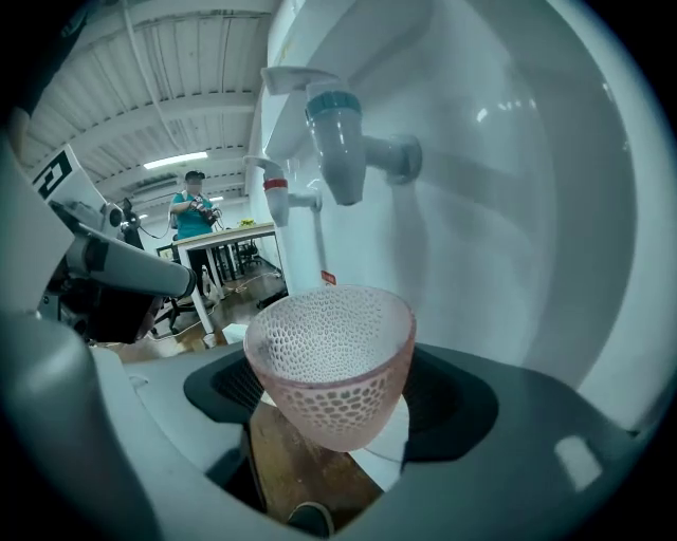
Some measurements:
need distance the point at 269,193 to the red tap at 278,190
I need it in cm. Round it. 1 cm
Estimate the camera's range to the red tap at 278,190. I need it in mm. 145 mm
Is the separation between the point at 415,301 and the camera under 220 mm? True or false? true
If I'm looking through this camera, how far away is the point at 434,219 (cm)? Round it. 8 cm
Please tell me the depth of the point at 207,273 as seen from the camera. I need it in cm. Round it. 166 cm
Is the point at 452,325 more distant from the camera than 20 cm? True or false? false
